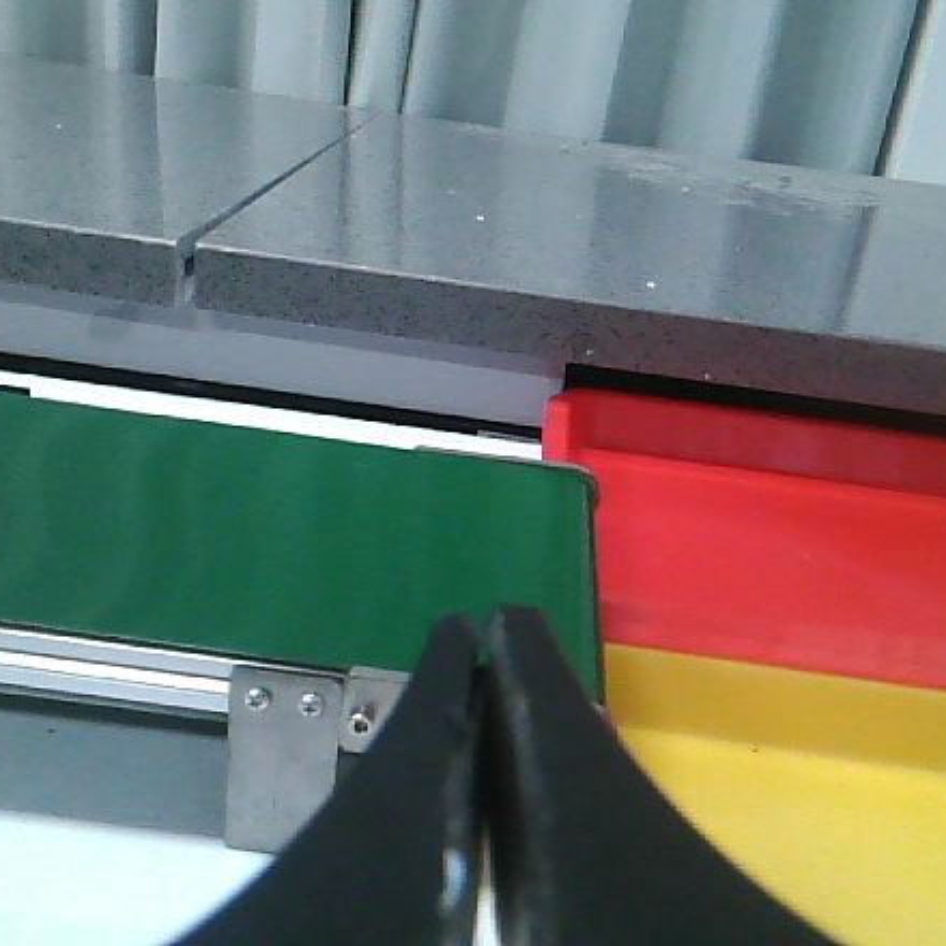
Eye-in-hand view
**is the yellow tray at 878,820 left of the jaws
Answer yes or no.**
no

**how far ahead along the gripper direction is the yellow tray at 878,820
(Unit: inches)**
approximately 7.9 inches

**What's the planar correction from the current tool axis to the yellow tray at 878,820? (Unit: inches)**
5.2 inches to the right, then 7.7 inches down

